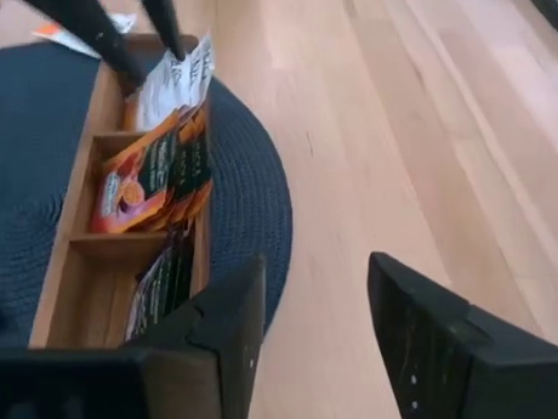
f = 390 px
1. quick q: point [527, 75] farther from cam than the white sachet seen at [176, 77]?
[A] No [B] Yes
B
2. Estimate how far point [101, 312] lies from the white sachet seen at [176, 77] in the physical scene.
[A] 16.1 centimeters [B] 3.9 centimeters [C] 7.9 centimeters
A
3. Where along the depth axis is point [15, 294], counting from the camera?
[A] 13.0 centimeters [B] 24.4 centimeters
B
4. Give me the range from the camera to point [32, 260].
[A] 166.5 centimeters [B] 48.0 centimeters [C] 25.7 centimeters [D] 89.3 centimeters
C
